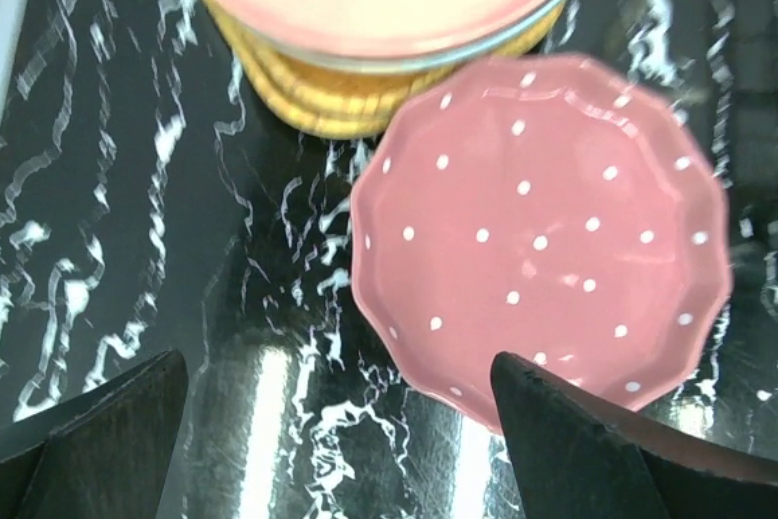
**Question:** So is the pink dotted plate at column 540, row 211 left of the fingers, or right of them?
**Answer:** right

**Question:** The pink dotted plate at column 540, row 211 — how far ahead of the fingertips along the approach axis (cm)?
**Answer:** 13 centimeters

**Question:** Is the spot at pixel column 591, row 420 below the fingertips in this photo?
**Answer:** yes

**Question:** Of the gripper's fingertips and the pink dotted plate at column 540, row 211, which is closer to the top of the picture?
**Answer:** the pink dotted plate at column 540, row 211

